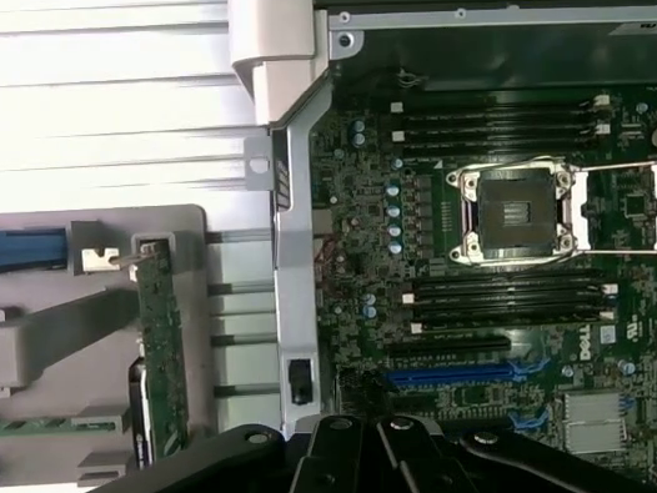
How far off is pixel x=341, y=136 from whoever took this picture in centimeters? I'd say 35.6 centimetres.
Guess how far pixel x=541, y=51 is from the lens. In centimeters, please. 27.6 centimetres, roughly.
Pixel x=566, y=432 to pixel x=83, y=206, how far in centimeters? About 40.4 centimetres.
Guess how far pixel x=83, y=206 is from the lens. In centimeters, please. Around 37.8 centimetres.
